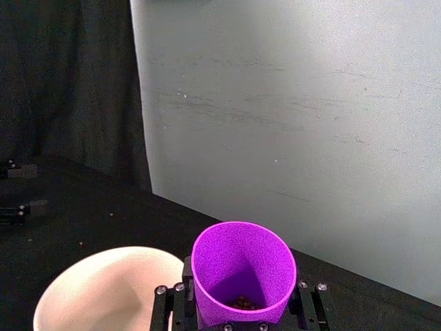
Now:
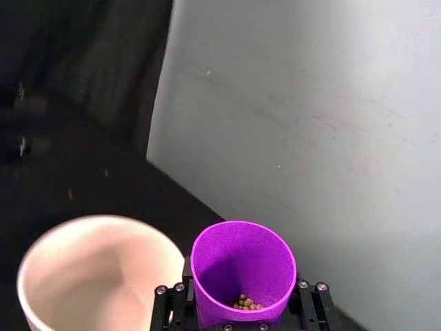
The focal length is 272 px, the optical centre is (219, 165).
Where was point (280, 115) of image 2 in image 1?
[261, 113]
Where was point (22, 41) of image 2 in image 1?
[11, 122]
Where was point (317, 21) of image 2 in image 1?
[266, 18]
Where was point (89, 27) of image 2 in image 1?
[66, 90]
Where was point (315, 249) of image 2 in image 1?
[338, 230]
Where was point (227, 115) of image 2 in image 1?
[214, 129]
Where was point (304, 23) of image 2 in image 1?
[255, 23]
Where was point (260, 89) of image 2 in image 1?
[236, 96]
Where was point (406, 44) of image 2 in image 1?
[353, 10]
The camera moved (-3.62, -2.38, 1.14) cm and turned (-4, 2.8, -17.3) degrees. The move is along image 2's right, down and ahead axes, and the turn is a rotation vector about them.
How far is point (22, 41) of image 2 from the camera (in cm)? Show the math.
In image 1: (11, 122)
Lens distortion: small
Corrected for the turn = (11, 122) rotated by (4, -2.8, 17.3) degrees = (11, 34)
Shift in x = 11 - 22 = -11 px
Pixels from centre = 11 - 219 = -208 px
Depth = (focal length * move right - pixels from centre * move ahead) / shift = (272 * (-3.62) - (-208) * 1.14) / (-11) = (-984.64 - (-237.12)) / (-11) = -747.52 / (-11) = 68.0 cm
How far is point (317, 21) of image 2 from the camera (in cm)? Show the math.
In image 1: (266, 18)
Lens distortion: small
Corrected for the turn = (266, 18) rotated by (4, -2.8, 17.3) degrees = (300, 14)
Shift in x = 300 - 317 = -17 px
Pixels from centre = 300 - 219 = 81 px
Depth = (focal length * move right - pixels from centre * move ahead) / shift = (272 * (-3.62) - 81 * 1.14) / (-17) = (-984.64 - 92.34) / (-17) = -1076.98 / (-17) = 63.4 cm
